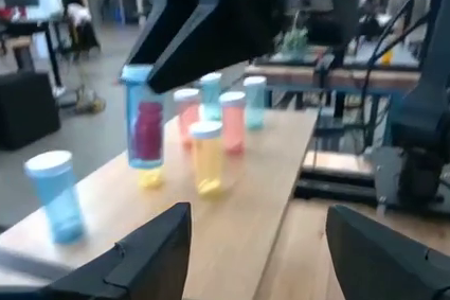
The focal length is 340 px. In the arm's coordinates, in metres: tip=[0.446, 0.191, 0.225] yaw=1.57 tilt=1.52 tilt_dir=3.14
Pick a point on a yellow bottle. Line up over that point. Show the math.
Yellow bottle: pixel (204, 130)
Spot straight below the gripper: below the picture
Gap right in the picture ≈ -0.033 m
Gap up in the picture ≈ 0.164 m
Picture right, in the arm's axes = (cos(yaw), sin(yaw)) = (cos(1.57), sin(1.57)) = (0.001, 1.000)
Picture up, in the arm's axes = (-sin(yaw), cos(yaw)) = (-1.000, 0.001)
Move = gap right × picture right + gap up × picture up = -0.033 × (0.001, 1.000) + 0.164 × (-1.000, 0.001) = (-0.164, -0.033) m
Goal = tip + move = (0.446, 0.191) + (-0.164, -0.033) = (0.282, 0.158) m
Distance to move = √((-0.164)² + (-0.033)²) = 0.167 m
Already lined up (within 0.02 m)? 0.167 ≥ 0.02, so no
